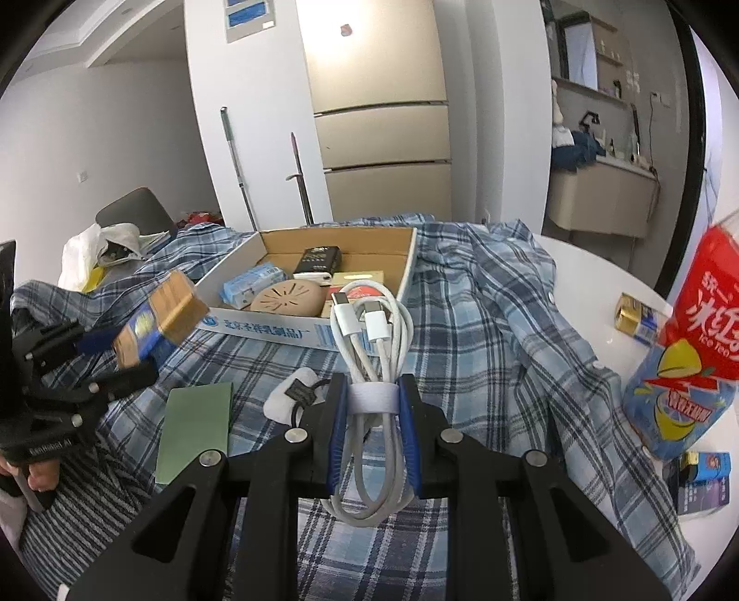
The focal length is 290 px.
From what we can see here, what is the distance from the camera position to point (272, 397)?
18.0cm

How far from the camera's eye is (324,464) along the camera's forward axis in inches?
2.72

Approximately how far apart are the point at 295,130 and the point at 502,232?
1499mm

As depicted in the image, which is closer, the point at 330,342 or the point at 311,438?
the point at 311,438

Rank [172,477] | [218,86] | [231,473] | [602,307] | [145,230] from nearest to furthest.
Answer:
[231,473], [172,477], [602,307], [145,230], [218,86]

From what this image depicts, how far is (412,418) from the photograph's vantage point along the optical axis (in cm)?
8.7

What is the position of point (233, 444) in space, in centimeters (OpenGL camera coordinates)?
(-10.3, -10.3, -18.2)

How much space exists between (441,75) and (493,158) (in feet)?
1.699

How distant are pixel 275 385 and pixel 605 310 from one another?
0.367 m

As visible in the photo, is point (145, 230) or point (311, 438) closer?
point (311, 438)

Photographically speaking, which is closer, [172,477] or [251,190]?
[172,477]

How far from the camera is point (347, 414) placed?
0.109 meters

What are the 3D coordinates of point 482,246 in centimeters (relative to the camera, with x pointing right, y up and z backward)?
(12.9, 7.1, -29.9)

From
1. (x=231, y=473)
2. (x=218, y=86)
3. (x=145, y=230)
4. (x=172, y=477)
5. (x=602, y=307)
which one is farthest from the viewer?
(x=218, y=86)

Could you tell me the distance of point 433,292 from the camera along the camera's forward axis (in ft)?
0.996

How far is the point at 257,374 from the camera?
0.238 metres

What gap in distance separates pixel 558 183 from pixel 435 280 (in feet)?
4.107

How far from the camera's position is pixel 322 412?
0.091 meters

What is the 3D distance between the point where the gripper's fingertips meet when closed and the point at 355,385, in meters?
0.020

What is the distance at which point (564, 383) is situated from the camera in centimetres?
14.7

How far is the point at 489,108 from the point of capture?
102.9 cm

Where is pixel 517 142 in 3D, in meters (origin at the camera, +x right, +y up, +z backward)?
(0.643, 0.718, -0.947)

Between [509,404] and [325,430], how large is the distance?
0.498ft

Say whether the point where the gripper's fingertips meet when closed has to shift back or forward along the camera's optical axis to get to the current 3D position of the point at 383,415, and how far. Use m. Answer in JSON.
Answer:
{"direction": "back", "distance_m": 0.021}

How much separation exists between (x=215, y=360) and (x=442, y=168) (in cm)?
107.4

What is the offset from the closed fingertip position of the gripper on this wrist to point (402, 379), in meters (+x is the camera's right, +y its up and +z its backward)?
(0.013, 0.007, 0.015)

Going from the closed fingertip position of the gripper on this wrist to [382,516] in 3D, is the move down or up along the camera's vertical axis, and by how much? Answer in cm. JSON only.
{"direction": "down", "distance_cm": 4.5}
